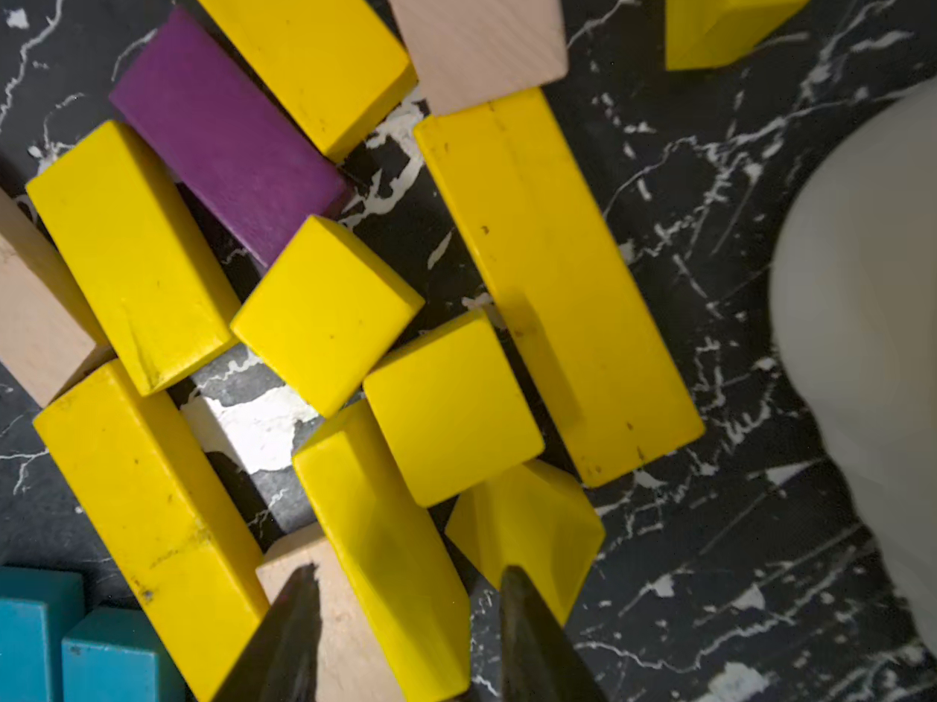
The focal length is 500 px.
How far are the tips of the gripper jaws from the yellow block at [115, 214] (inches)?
4.3
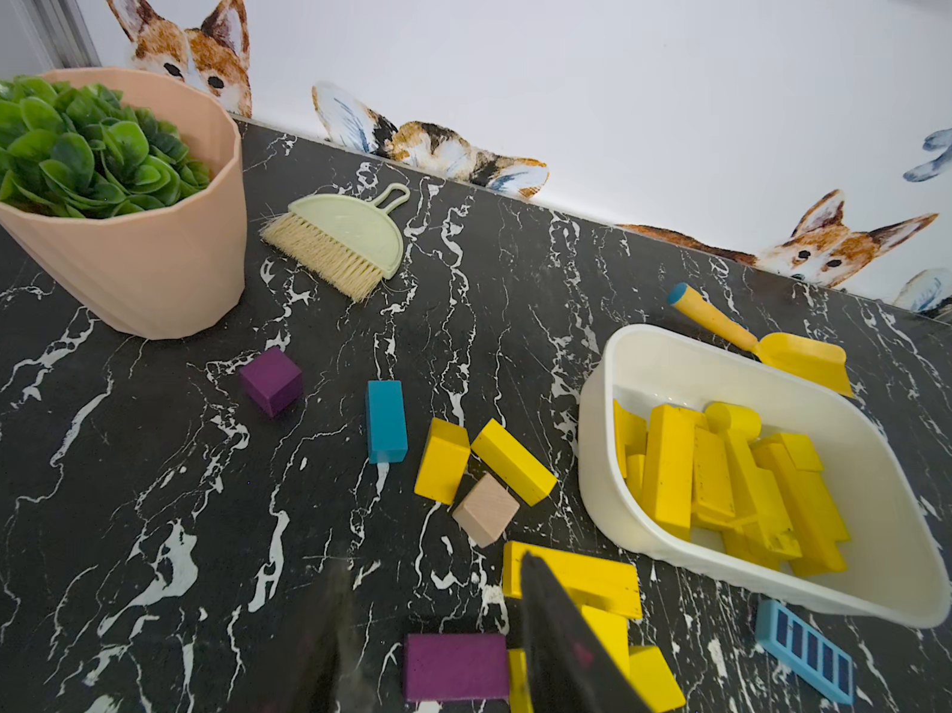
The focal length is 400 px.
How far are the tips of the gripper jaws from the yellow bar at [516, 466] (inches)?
7.7
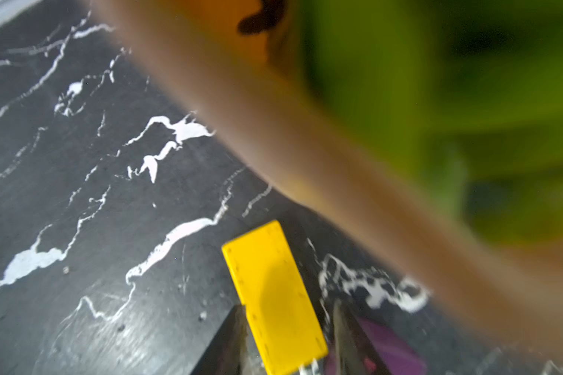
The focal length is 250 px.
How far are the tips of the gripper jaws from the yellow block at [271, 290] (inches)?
0.8
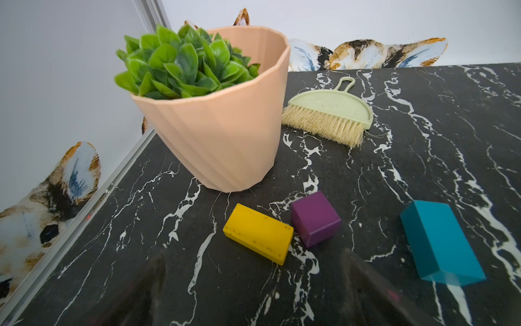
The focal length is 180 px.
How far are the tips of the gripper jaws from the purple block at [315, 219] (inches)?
2.8
